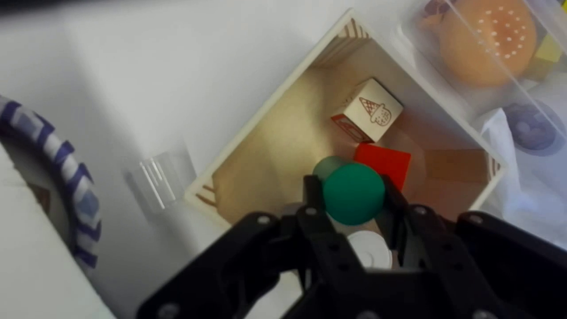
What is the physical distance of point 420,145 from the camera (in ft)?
0.801

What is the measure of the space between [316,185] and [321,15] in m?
0.145

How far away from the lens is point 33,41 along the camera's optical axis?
0.204 meters

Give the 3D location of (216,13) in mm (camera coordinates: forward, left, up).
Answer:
(224, 48, 101)

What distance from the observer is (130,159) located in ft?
0.705

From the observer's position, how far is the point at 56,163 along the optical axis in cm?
17.2

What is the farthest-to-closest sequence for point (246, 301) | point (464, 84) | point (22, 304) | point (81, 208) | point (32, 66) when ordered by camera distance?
point (464, 84) → point (32, 66) → point (81, 208) → point (22, 304) → point (246, 301)

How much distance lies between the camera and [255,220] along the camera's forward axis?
0.387ft

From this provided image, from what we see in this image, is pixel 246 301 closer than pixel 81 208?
Yes

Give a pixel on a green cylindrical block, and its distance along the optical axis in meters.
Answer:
(354, 201), 0.153 meters

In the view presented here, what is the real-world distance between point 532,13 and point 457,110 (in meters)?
0.080

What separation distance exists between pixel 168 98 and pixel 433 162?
0.194 meters

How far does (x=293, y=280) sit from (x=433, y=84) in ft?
0.603

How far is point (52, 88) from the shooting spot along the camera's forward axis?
0.206 m

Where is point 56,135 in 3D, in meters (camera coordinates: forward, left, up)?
(0.172, 0.121, 0.013)

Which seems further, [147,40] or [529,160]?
[529,160]

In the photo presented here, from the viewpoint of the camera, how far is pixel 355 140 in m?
0.235

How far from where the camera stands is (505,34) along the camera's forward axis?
0.221 metres
